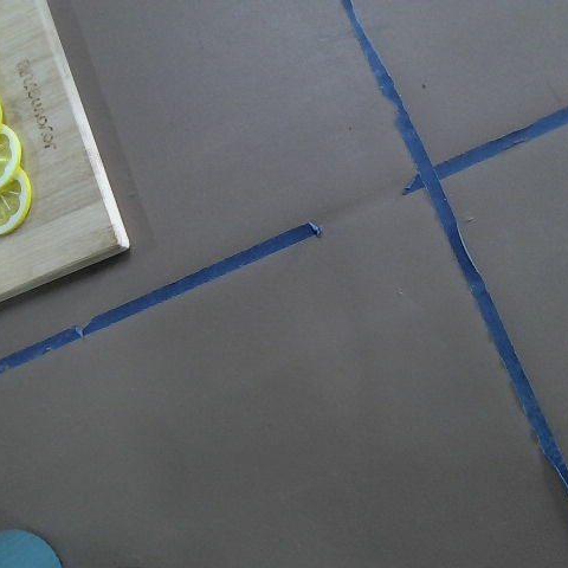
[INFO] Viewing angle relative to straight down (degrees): 7
